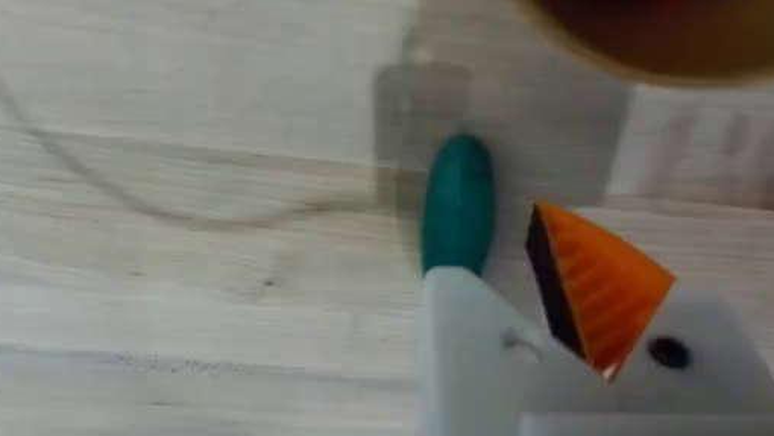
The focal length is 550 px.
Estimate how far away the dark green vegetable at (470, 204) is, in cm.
23.2
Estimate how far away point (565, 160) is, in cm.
25.0
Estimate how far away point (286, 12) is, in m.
0.220
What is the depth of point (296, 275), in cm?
27.4
